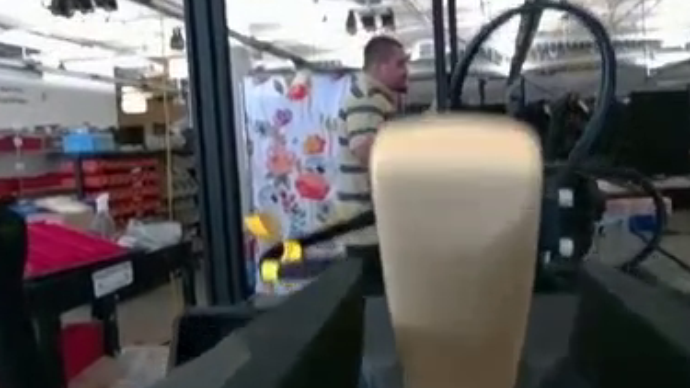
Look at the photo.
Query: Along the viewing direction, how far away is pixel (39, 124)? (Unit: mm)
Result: 5086 millimetres.
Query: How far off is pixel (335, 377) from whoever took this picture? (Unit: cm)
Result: 8.4 centimetres.
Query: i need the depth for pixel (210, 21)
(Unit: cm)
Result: 63.5 centimetres.
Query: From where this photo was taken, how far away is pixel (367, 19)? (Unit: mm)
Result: 5130 millimetres.
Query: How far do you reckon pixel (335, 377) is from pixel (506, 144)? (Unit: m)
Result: 0.040 metres.
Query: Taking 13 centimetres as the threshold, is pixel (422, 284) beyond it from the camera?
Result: No.
